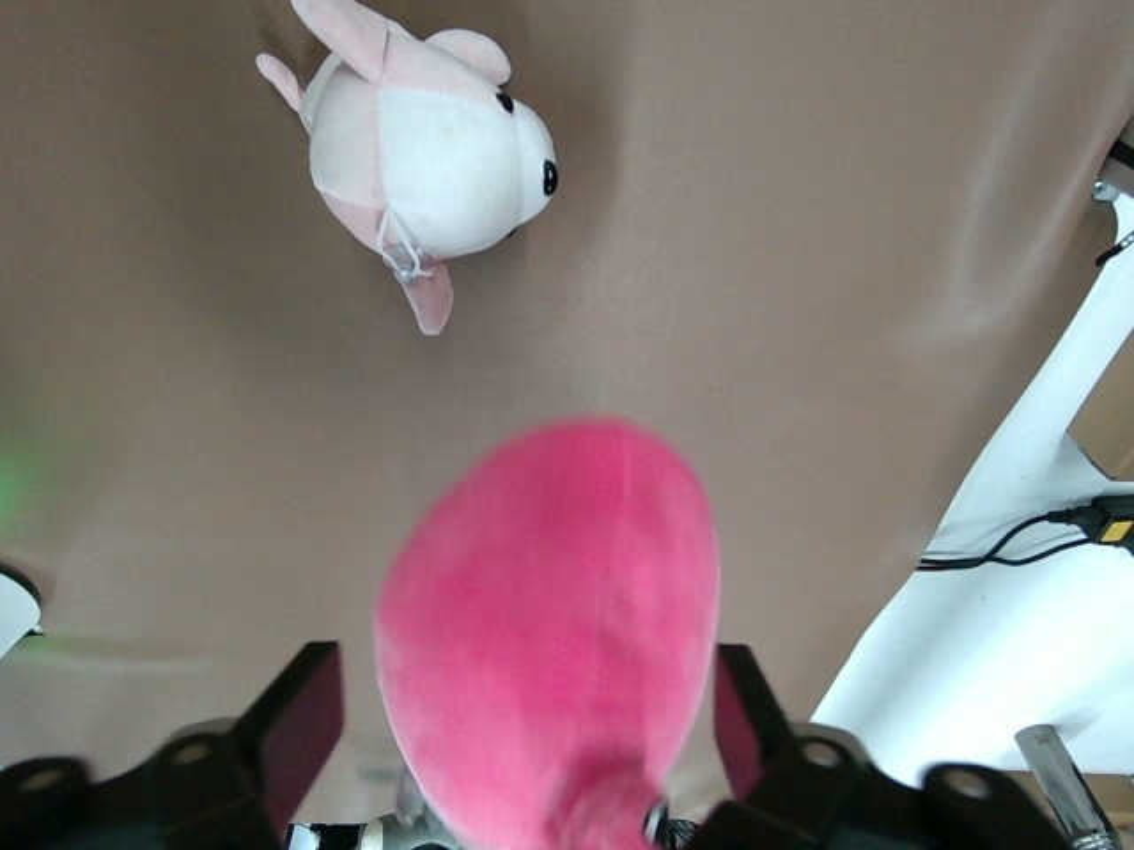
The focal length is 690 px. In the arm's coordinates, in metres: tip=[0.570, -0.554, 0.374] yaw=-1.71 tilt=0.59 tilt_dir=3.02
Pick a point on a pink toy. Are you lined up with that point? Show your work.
Pink toy: pixel (544, 615)
Spot straight below the gripper: (528, 692)
Offset right in the image ≈ 0.004 m
Offset up in the image ≈ 0.000 m
Image right, in the arm's axes = (cos(yaw), sin(yaw)) = (cos(-1.71), sin(-1.71)) = (-0.139, -0.990)
Image up, in the arm's axes = (-sin(yaw), cos(yaw)) = (0.990, -0.139)
Move = offset right · image right + offset up · image up = 0.004 · (-0.139, -0.990) + 0.000 · (0.990, -0.139) = (-0.001, -0.004) m
New position = tip + move = (0.570, -0.554) + (-0.001, -0.004) = (0.569, -0.558) m
Distance to move = √((-0.001)² + (-0.004)²) = 0.004 m
Lined up (within 0.02 m)? 0.004 < 0.02, so yes
